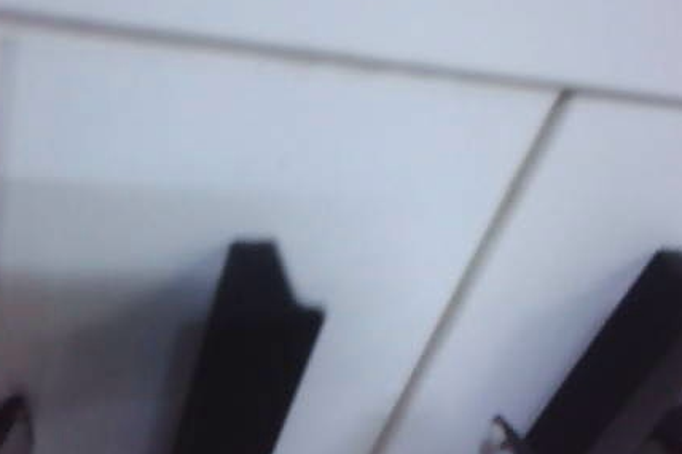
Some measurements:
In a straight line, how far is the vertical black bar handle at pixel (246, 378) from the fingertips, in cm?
Around 0.8 centimeters.
